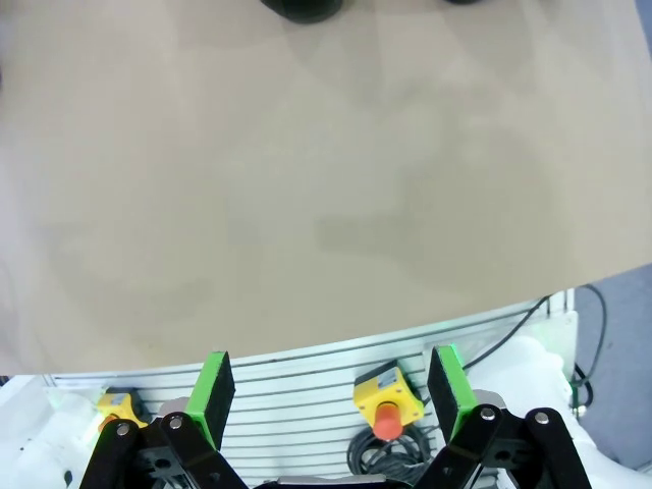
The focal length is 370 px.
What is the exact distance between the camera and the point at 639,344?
120.3cm

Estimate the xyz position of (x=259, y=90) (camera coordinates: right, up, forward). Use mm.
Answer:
(-56, 135, 288)

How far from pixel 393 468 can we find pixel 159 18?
70.0 cm

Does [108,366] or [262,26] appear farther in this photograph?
[108,366]

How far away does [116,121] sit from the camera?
0.31 m

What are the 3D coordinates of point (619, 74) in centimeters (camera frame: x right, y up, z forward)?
(27.8, 16.7, 24.1)

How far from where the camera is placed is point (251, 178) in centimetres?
31.3

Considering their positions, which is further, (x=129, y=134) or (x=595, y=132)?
(x=129, y=134)

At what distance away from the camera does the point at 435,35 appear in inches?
10.18

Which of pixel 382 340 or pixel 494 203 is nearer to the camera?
pixel 494 203

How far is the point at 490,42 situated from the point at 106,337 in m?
0.51

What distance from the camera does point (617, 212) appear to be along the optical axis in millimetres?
283

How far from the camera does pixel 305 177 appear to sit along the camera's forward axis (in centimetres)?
30.8

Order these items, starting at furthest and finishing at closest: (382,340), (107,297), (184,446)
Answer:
(382,340) > (107,297) > (184,446)

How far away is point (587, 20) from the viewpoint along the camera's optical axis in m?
0.23

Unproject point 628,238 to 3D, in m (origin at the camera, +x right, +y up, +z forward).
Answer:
(0.309, 0.013, 0.289)

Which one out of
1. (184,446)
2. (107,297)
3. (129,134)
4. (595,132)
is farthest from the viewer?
(107,297)

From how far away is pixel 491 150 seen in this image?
28.3cm

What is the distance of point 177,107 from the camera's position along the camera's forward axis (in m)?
0.30

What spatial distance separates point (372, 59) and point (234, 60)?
0.380 ft

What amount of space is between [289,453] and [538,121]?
627mm

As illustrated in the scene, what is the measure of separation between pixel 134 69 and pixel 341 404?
52.6 cm

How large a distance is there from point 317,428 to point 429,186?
45.0cm
